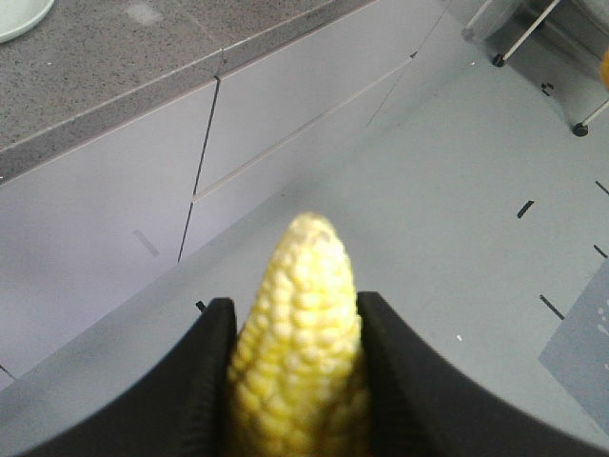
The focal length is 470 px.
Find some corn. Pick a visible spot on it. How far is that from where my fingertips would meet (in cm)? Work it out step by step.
Where the fingertips would meet: at (295, 323), depth ≈ 12.0 cm
Corn: at (297, 389), depth ≈ 8.4 cm
Ahead = object depth - fingertip depth = 8.4 - 12.0 = -3.6 cm
Right of the fingertips ≈ 0.0 cm
Down from the fingertips ≈ 0.3 cm
Straight-line distance = √(ahead² + right² + down²) = √((-3.6)² + 0.0² + 0.3²) = 3.6 cm
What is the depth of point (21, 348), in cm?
82.8
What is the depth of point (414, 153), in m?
1.772
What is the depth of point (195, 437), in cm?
6.2
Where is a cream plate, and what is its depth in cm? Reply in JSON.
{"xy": [22, 18], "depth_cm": 47.4}
